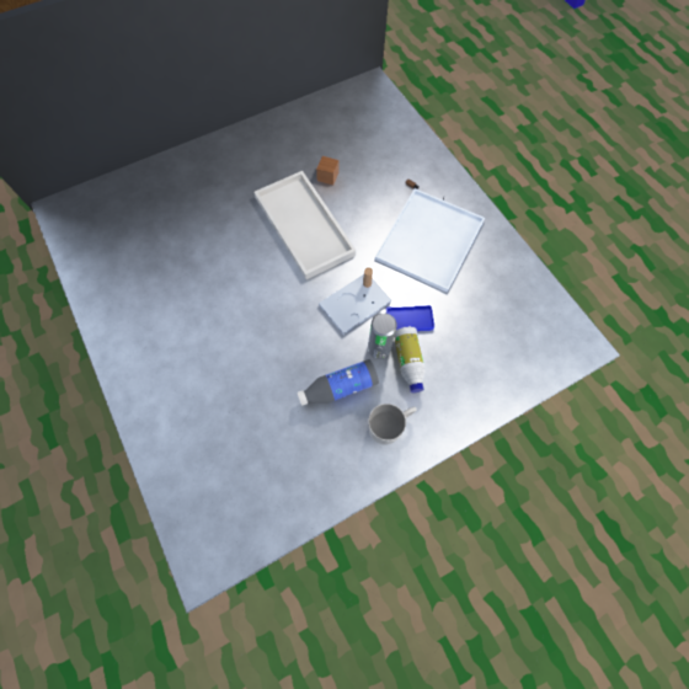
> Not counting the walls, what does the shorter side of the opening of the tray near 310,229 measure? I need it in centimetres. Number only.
12.5
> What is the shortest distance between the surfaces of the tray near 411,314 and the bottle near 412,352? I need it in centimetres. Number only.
1.0
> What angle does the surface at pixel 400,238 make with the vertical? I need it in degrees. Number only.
90
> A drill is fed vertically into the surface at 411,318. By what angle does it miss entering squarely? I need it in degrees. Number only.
0
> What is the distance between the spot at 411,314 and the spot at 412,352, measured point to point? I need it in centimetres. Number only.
12.6
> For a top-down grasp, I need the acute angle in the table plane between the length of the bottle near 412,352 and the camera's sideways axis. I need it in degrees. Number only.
82
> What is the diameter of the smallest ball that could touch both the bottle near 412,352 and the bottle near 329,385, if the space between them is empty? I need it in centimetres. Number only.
5.5
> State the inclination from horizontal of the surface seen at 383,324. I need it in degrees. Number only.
0
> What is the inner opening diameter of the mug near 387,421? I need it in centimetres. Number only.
7.3
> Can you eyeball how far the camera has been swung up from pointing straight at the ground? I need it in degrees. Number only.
22
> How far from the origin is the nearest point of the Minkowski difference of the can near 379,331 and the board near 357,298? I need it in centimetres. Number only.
4.8
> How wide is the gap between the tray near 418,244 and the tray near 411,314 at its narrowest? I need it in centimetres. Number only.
5.6
